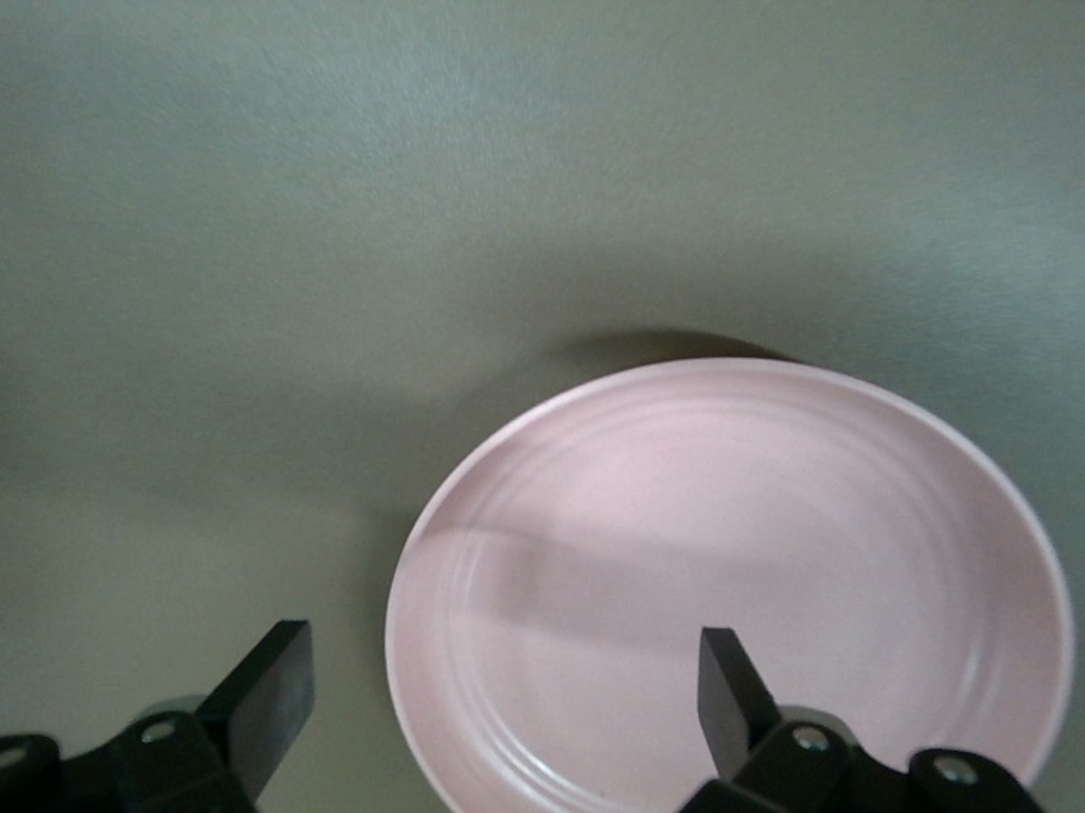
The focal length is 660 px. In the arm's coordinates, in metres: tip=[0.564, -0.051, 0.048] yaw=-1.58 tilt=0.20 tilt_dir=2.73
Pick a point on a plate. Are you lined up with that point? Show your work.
Plate: pixel (729, 576)
Spot straight below the gripper: (527, 564)
Gap right in the image ≈ 0.065 m
Gap up in the image ≈ -0.003 m
Image right, in the arm's axes = (cos(yaw), sin(yaw)) = (cos(-1.58), sin(-1.58)) = (-0.009, -1.000)
Image up, in the arm's axes = (-sin(yaw), cos(yaw)) = (1.000, -0.009)
Move = gap right * image right + gap up * image up = 0.065 * (-0.009, -1.000) + (-0.003) * (1.000, -0.009) = (-0.004, -0.065) m
Goal = tip + move = (0.564, -0.051) + (-0.004, -0.065) = (0.560, -0.116) m
Length of the move = sqrt((-0.004)^2 + (-0.065)^2) = 0.065 m
Lined up (within 0.02 m)? 0.065 >= 0.02, so no
